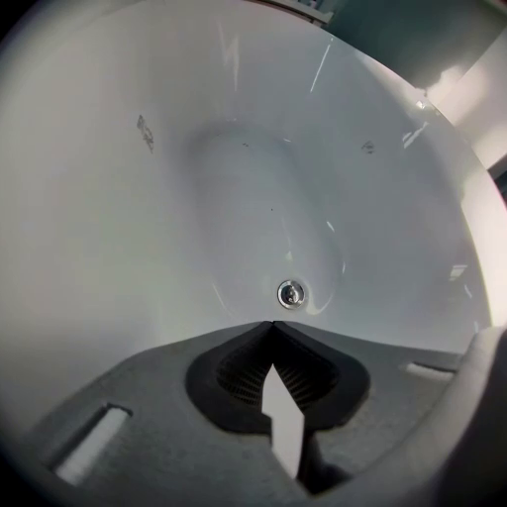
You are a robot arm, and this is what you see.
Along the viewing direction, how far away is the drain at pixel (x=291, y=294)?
34.3 cm

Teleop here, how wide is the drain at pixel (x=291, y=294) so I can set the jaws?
6.6 cm

